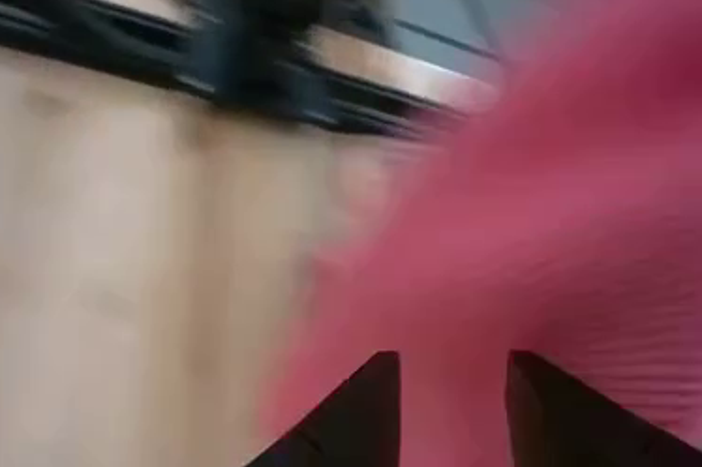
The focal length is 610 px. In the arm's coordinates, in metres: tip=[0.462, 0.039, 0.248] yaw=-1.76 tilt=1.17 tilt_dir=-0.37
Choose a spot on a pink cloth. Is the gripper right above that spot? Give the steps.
Pink cloth: pixel (620, 222)
Where the gripper would land: below the picture
Offset right in the picture ≈ 0.024 m
Offset up in the picture ≈ 0.027 m
Picture right, in the arm's axes = (cos(yaw), sin(yaw)) = (cos(-1.76), sin(-1.76)) = (-0.188, -0.982)
Picture up, in the arm's axes = (-sin(yaw), cos(yaw)) = (0.982, -0.188)
Move = offset right * picture right + offset up * picture up = 0.024 * (-0.188, -0.982) + 0.027 * (0.982, -0.188) = (0.022, -0.029) m
Target = tip + move = (0.462, 0.039) + (0.022, -0.029) = (0.484, 0.010) m
Distance to move = sqrt(0.022^2 + (-0.029)^2) = 0.036 m
Lined up (within 0.02 m)? 0.036 >= 0.02, so no
